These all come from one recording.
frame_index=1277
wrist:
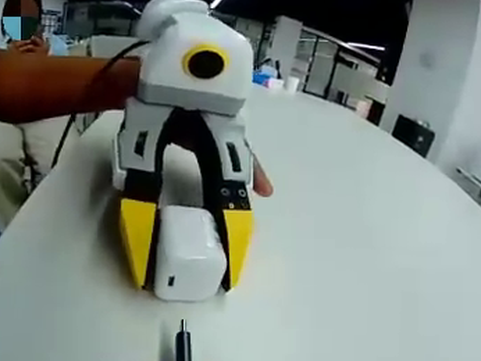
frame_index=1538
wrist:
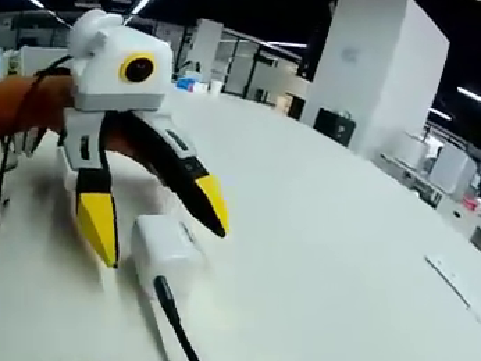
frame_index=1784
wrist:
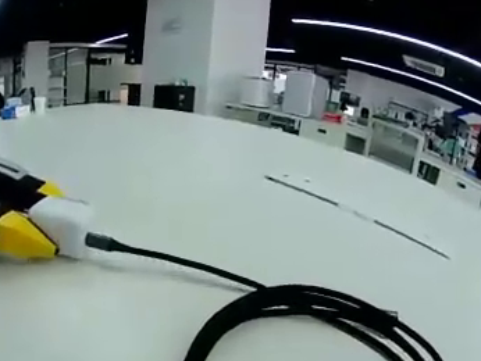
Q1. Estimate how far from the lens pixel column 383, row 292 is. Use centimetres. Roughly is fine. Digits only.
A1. 22

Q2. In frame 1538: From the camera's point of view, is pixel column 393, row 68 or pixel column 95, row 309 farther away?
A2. pixel column 393, row 68

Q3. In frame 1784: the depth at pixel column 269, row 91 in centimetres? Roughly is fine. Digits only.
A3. 268

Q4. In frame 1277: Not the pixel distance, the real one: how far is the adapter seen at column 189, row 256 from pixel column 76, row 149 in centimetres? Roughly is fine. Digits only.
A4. 24

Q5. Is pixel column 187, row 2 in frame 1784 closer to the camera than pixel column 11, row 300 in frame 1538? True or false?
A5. false

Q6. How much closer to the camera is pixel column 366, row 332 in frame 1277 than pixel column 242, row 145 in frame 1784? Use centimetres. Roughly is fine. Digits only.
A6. 52

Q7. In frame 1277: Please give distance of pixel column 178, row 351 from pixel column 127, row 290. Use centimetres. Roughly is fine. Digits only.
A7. 5

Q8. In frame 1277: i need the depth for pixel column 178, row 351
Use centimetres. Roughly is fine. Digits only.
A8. 11

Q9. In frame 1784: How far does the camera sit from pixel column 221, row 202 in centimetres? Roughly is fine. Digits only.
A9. 34

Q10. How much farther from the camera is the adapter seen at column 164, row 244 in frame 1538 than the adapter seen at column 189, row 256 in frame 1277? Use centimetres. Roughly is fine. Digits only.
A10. 3

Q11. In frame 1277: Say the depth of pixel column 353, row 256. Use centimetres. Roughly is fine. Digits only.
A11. 25

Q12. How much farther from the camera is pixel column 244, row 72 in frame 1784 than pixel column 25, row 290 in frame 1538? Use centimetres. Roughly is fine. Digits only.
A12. 299

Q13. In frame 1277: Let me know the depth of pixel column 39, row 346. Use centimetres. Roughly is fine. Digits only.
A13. 10

